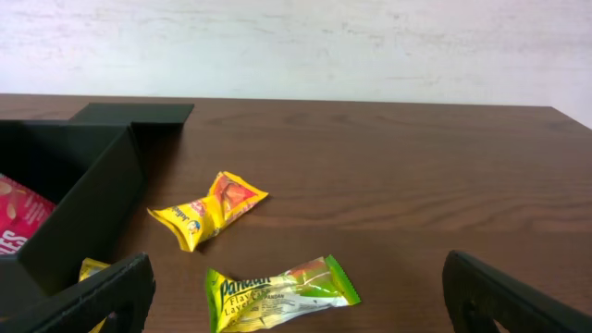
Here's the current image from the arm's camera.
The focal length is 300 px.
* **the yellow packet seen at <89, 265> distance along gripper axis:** 11.9 cm.
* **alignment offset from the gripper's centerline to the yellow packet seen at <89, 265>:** Left by 17.2 cm, down by 10.9 cm.
